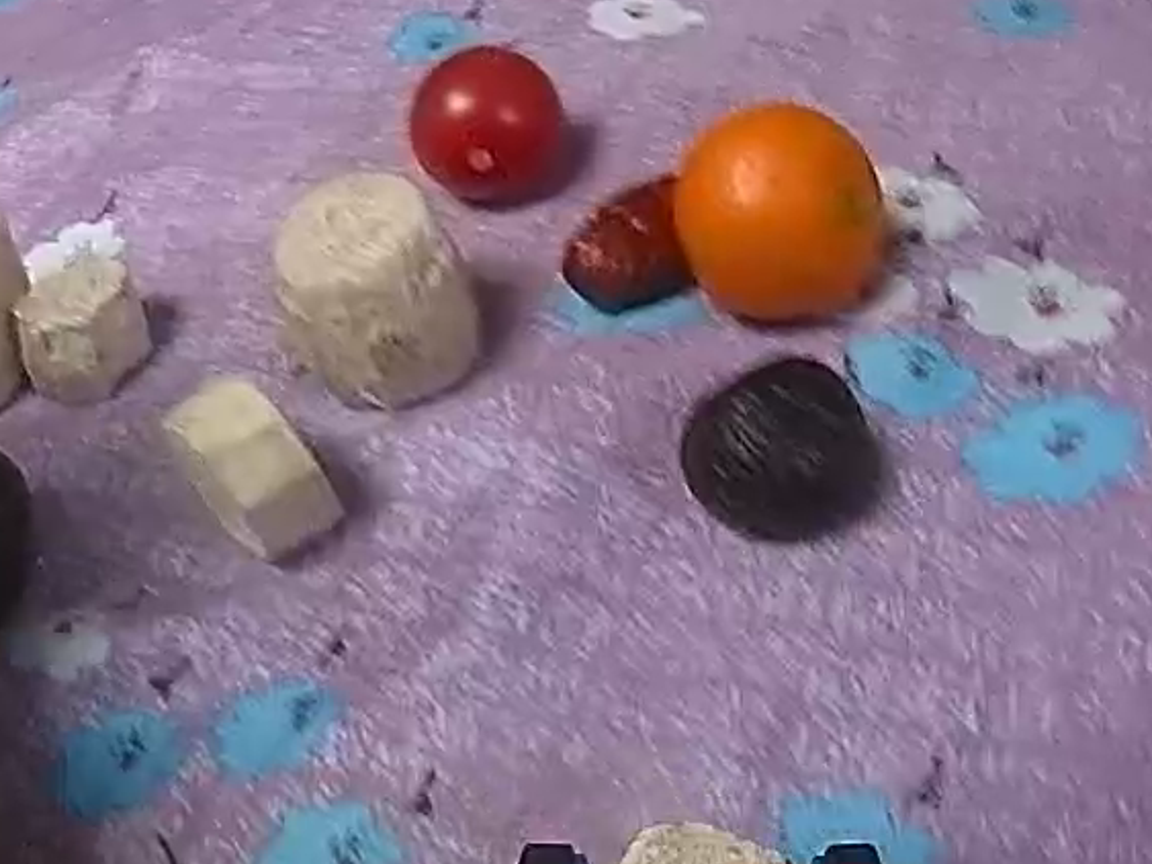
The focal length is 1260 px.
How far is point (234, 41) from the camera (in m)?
0.29
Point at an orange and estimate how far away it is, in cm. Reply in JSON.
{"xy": [778, 203], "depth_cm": 18.2}
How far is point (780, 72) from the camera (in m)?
0.25
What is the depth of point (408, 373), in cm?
19.5
